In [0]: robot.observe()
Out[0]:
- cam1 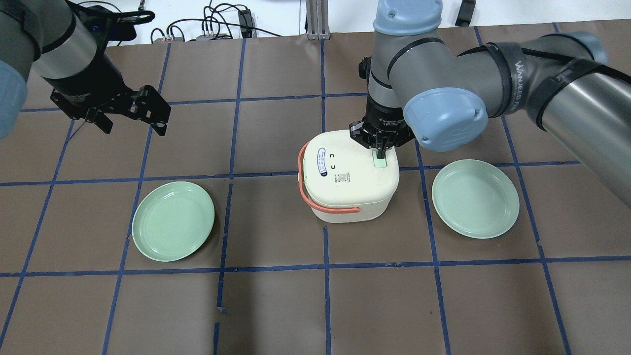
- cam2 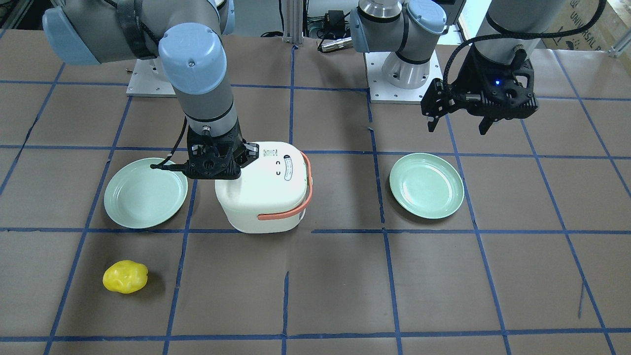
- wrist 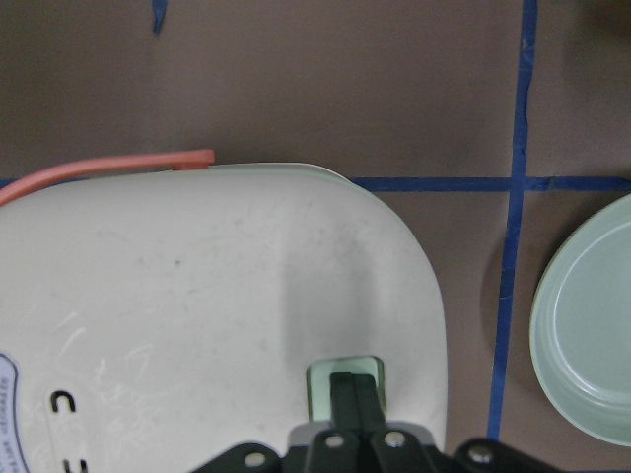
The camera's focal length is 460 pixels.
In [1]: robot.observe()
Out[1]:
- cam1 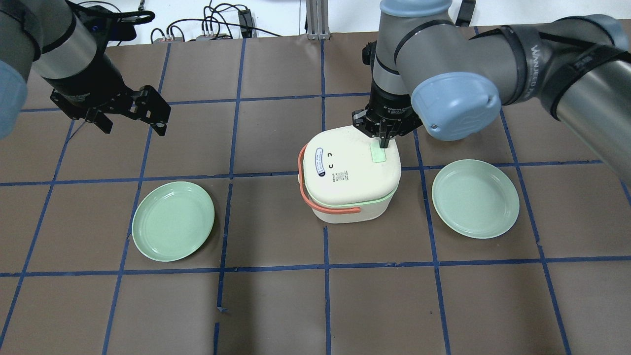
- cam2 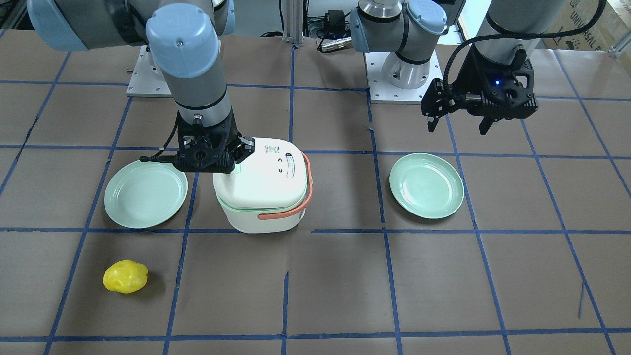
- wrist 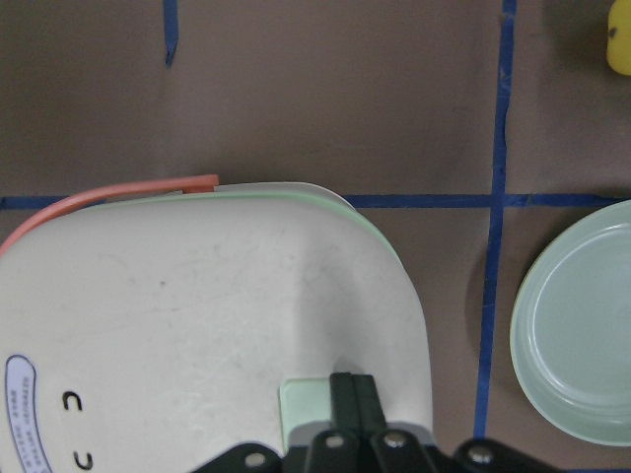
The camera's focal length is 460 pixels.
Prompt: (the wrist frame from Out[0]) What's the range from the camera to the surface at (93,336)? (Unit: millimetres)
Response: 143

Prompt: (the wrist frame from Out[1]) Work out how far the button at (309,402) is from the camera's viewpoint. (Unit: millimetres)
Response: 172

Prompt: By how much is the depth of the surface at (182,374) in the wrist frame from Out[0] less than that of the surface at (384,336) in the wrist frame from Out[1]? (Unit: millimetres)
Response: 32

